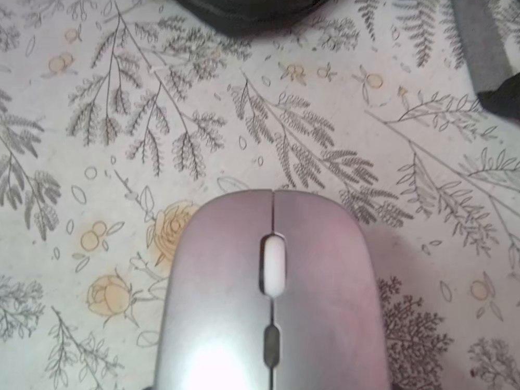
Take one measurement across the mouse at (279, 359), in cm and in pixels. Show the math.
Physical size ≈ 5.3 cm
Endpoints: (157, 359), (387, 359)
Size in the image = 387 - 157 = 230 px
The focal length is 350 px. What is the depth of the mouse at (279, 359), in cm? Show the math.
Depth = focal length * physical size / size in the image = 350 * 5.3 / 230 = 8.1 cm
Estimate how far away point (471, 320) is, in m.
0.146
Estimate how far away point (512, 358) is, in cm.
14.1
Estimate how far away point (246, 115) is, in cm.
18.1
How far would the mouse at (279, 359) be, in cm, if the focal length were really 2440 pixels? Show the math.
Depth = focal length * physical size / size in the image = 2440 * 5.3 / 230 = 56.2 cm
